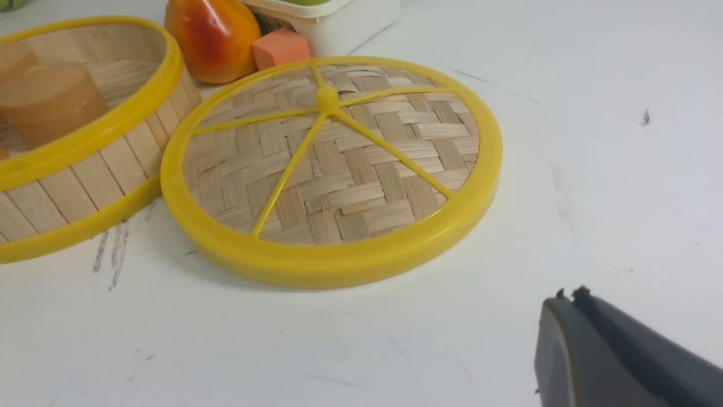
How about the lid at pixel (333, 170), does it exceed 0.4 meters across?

no

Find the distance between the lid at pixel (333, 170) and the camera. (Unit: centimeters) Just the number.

29.8

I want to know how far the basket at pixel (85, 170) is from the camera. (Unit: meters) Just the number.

0.319

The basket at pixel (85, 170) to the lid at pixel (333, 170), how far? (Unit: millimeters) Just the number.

156

